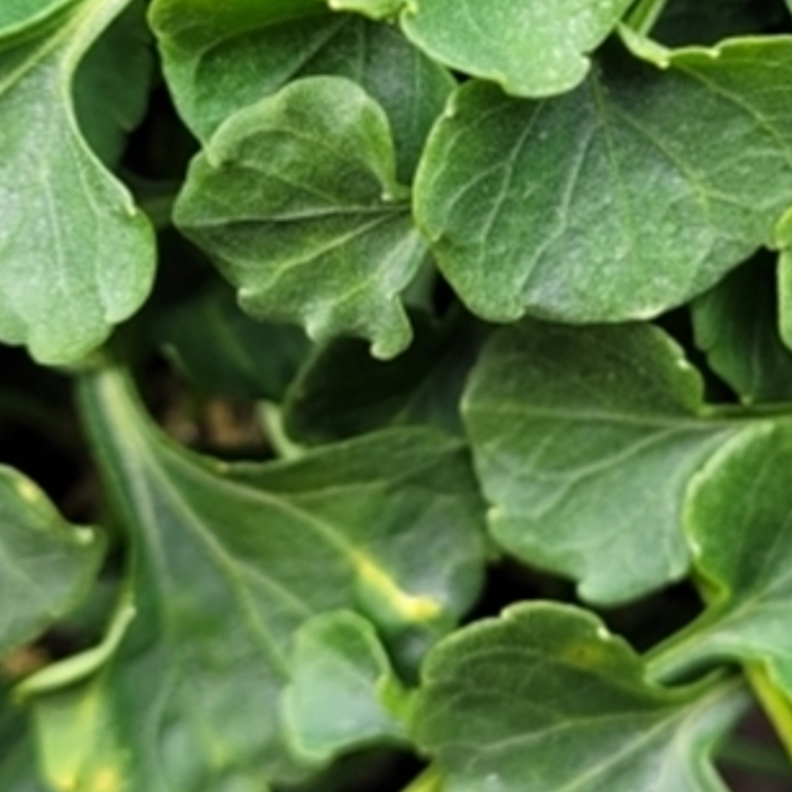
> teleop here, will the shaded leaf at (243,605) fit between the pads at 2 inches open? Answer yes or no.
yes
